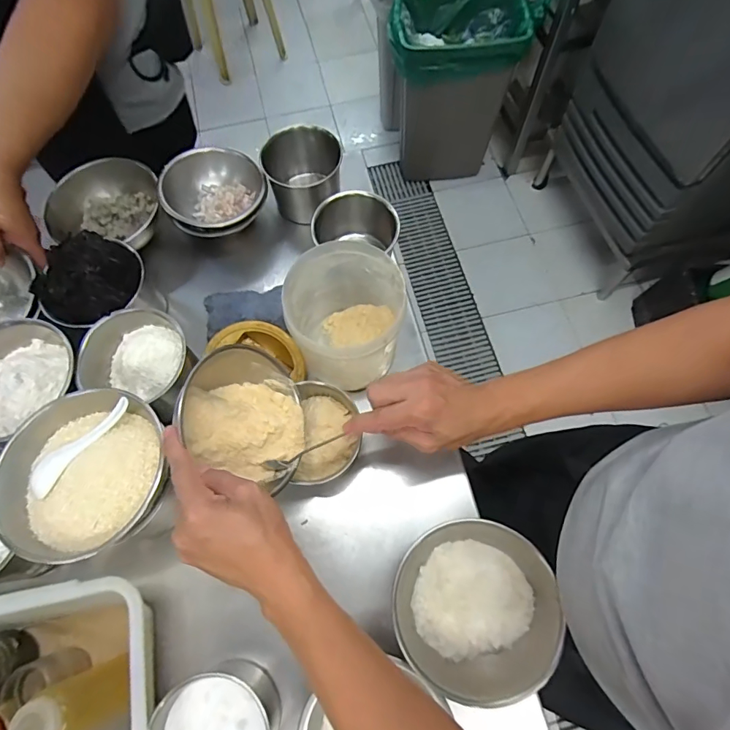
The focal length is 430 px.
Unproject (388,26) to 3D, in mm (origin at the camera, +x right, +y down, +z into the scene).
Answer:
(67, -999, 1320)

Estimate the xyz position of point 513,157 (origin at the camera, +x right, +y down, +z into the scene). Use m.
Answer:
(0.591, -0.826, 1.772)

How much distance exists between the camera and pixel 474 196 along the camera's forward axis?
1.726 m

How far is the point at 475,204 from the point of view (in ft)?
5.605

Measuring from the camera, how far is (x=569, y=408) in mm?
406

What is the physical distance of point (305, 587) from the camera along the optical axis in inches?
12.74

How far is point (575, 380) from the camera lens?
15.77 inches

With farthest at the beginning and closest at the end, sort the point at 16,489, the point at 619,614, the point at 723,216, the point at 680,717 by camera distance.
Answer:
the point at 723,216 > the point at 16,489 > the point at 619,614 > the point at 680,717

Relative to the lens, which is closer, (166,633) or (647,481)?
(647,481)

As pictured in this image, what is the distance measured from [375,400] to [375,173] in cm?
158.8

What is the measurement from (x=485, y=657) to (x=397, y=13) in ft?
5.180

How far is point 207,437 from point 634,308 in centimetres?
157.4

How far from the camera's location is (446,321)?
155.6 cm

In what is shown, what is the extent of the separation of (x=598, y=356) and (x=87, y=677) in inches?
22.85

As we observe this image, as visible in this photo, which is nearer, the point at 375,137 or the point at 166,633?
the point at 166,633

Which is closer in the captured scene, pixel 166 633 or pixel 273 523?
pixel 273 523

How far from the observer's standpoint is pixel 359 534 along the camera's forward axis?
54.0 cm

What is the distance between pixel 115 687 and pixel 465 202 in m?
1.734

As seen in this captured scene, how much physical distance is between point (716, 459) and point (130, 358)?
0.599 m

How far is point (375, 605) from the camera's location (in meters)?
0.504

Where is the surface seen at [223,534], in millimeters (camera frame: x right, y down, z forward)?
(-109, 131, 322)

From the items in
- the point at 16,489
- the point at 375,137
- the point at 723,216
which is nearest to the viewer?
the point at 16,489

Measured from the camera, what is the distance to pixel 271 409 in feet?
1.583
